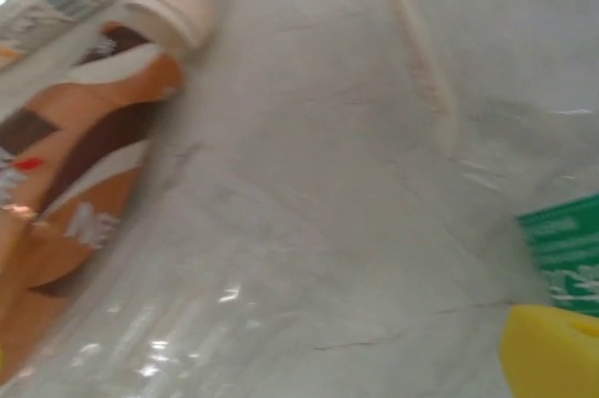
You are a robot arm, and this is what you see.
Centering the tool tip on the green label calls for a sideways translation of 7.9 centimetres right.
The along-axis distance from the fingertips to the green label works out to 2.5 centimetres.
